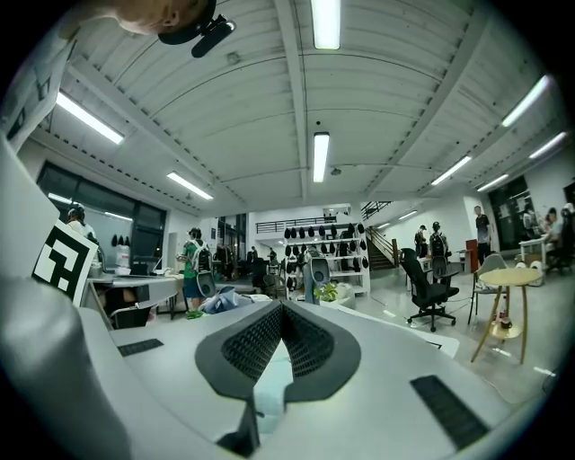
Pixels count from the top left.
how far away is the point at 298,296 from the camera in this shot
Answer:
100.6 inches.
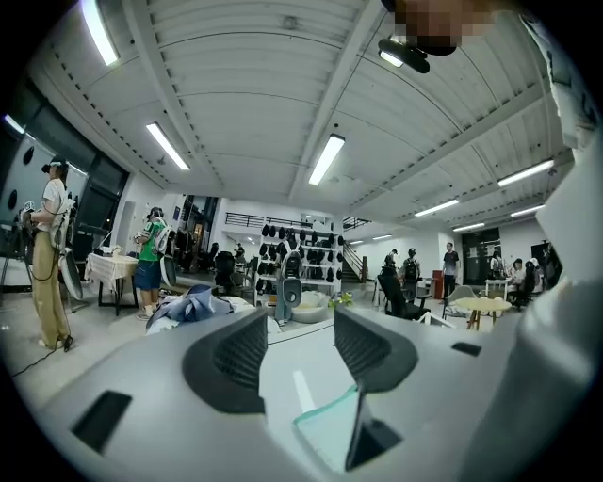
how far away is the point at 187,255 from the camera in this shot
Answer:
171.4 inches.
